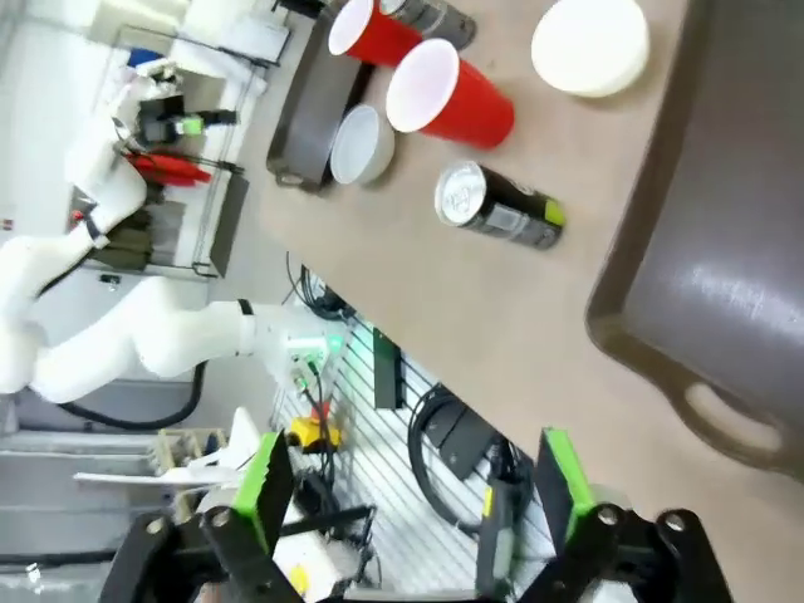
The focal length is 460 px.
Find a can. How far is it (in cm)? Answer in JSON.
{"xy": [479, 200], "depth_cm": 32.0}
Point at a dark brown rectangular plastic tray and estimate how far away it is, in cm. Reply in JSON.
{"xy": [696, 304], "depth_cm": 29.2}
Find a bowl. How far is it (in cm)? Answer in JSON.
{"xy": [361, 156], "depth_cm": 60.5}
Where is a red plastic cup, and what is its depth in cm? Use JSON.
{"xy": [440, 97], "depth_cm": 37.5}
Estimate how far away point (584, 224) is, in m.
0.38
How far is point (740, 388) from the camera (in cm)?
25.9
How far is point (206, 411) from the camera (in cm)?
413.9
